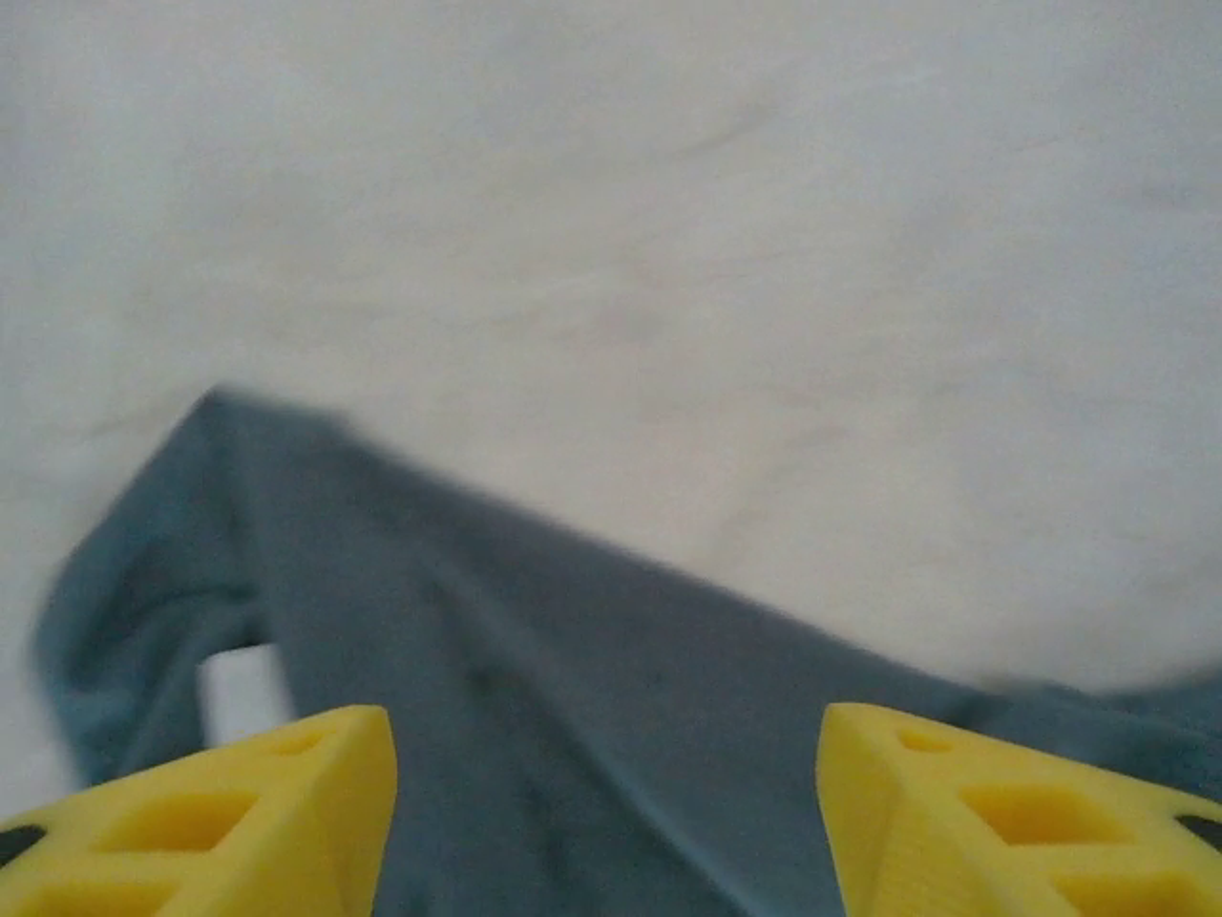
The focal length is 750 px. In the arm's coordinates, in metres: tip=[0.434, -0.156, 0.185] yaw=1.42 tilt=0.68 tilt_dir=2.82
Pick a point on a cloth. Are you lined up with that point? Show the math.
Cloth: pixel (604, 717)
Going straight down, the gripper lands at: (539, 675)
Error right in the picture ≈ 0.020 m
Error up in the picture ≈ -0.013 m
Picture right, in the arm's axes = (cos(yaw), sin(yaw)) = (cos(1.42), sin(1.42)) = (0.150, 0.989)
Picture up, in the arm's axes = (-sin(yaw), cos(yaw)) = (-0.989, 0.150)
Move = error right · picture right + error up · picture up = 0.020 · (0.150, 0.989) + (-0.013) · (-0.989, 0.150) = (0.016, 0.018) m
Target = tip + move = (0.434, -0.156) + (0.016, 0.018) = (0.450, -0.138) m
Length of the move = √(0.016² + 0.018²) = 0.024 m
Lined up (within 0.02 m)? 0.024 ≥ 0.02, so no
